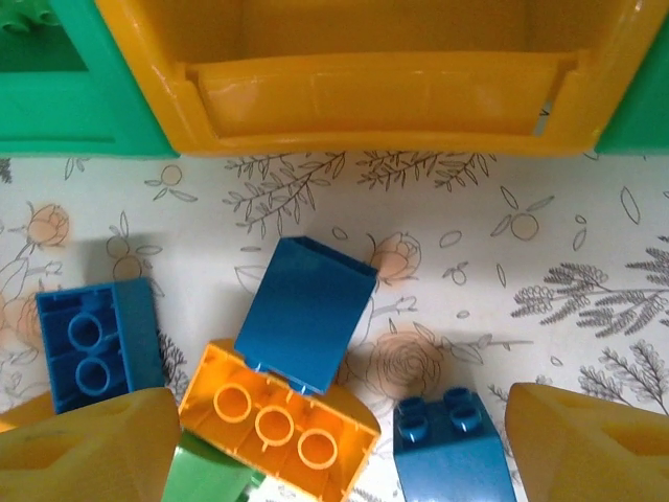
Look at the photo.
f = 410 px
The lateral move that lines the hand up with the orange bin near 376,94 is 0.9 cm right.
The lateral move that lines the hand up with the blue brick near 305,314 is 1.0 cm left.
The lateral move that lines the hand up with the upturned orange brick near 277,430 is 2.1 cm left.
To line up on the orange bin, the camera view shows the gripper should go up.
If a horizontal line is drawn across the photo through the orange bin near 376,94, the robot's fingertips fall below it.
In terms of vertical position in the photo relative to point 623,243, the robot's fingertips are further down.
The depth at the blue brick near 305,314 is 12.2 cm.
